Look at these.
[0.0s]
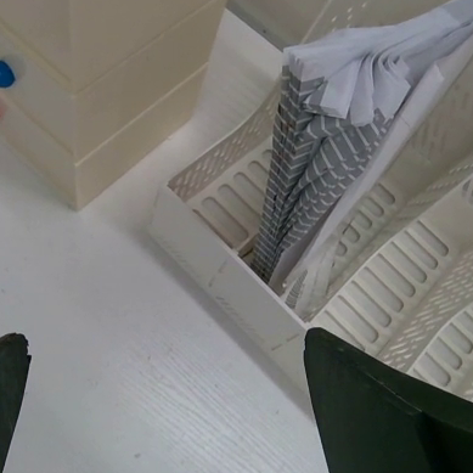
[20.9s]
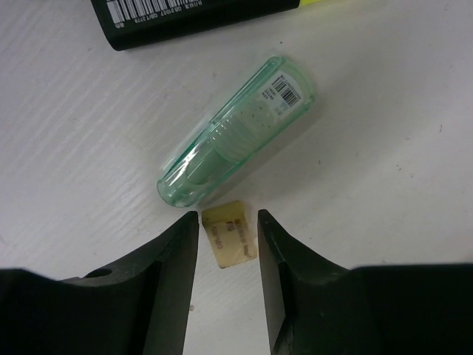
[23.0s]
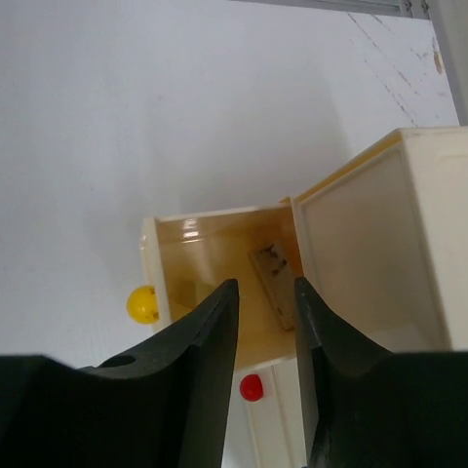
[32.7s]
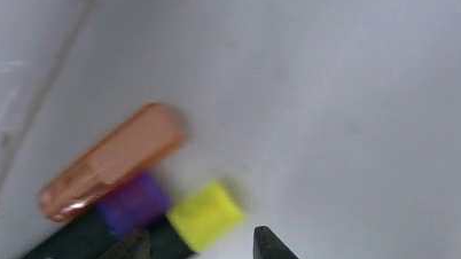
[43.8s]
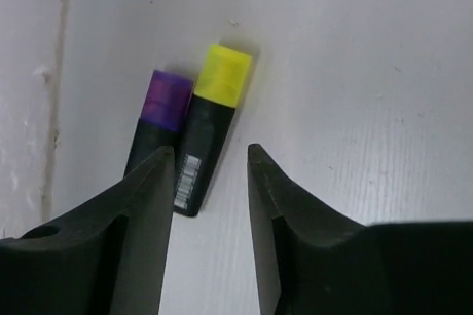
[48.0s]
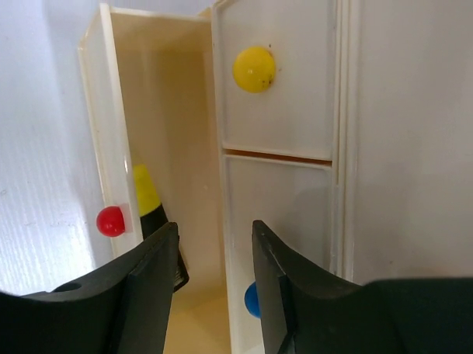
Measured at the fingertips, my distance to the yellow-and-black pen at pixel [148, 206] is 9.2 centimetres.
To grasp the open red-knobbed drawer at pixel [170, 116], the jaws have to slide left.
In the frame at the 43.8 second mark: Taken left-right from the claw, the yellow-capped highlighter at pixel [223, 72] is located 0.5 centimetres right.
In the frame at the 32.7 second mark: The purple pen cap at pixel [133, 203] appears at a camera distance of 23.4 centimetres.
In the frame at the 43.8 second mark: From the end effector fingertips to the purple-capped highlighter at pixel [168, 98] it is 9.9 centimetres.
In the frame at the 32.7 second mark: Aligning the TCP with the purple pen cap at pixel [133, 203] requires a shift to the left.
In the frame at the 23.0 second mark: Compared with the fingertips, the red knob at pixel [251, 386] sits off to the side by 1.5 centimetres left.
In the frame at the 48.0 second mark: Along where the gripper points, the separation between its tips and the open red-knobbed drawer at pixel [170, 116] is 11.3 centimetres.
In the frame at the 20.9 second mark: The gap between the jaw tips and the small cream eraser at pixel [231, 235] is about 1.1 centimetres.
